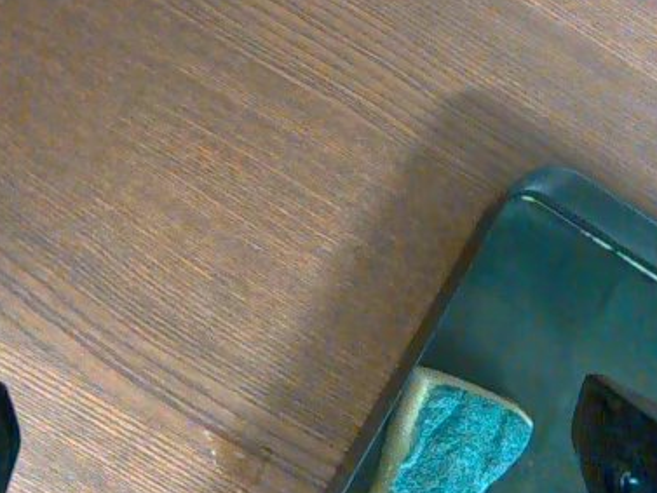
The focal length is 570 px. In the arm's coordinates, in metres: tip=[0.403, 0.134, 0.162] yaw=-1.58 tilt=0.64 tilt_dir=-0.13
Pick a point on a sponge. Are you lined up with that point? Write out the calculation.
Sponge: at (455, 453)
Going straight down, the gripper lands at: (265, 348)
Gap right in the image ≈ 0.077 m
Gap up in the image ≈ -0.039 m
Image right, in the arm's axes = (cos(yaw), sin(yaw)) = (cos(-1.58), sin(-1.58)) = (-0.009, -1.000)
Image up, in the arm's axes = (-sin(yaw), cos(yaw)) = (1.000, -0.009)
Move = gap right × image right + gap up × image up = 0.077 × (-0.009, -1.000) + (-0.039) × (1.000, -0.009) = (-0.040, -0.077) m
Target = tip + move = (0.403, 0.134) + (-0.040, -0.077) = (0.363, 0.057) m
Length of the move = √((-0.040)² + (-0.077)²) = 0.087 m
Lined up (within 0.02 m)? 0.087 ≥ 0.02, so no
